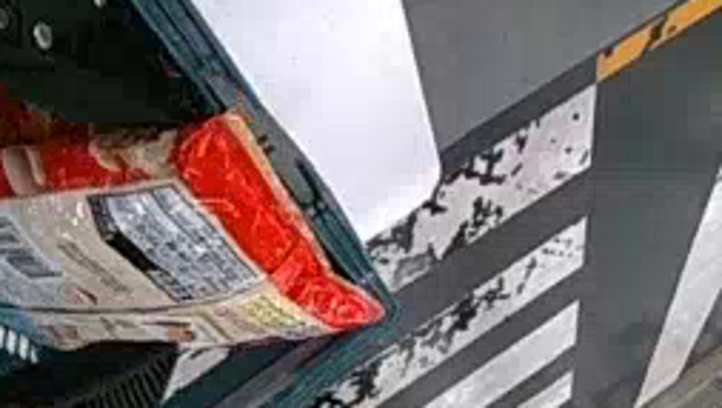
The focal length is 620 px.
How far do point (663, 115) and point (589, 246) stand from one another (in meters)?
0.672

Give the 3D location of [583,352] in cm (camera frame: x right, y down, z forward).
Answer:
(135.0, 90.1, 365.2)

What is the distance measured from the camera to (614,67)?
6.228 ft

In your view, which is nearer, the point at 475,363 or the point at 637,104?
the point at 637,104

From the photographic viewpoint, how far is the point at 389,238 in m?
1.878

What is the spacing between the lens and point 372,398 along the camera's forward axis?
256.3 centimetres

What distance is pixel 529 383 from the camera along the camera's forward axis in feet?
11.587

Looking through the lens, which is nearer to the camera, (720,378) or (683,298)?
(683,298)

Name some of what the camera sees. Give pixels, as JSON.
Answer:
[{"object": "pale bag", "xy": [166, 238]}]

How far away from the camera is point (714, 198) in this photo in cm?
308.5

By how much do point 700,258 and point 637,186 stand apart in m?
1.450

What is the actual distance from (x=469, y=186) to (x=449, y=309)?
26.05 inches

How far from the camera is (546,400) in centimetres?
395.4

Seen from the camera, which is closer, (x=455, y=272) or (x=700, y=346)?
(x=455, y=272)

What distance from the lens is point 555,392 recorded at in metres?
3.925

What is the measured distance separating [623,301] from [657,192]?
94.7 cm

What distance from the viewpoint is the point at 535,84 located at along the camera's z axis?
1.756 meters

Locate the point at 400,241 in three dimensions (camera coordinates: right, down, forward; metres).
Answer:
(0.127, 0.118, 1.931)
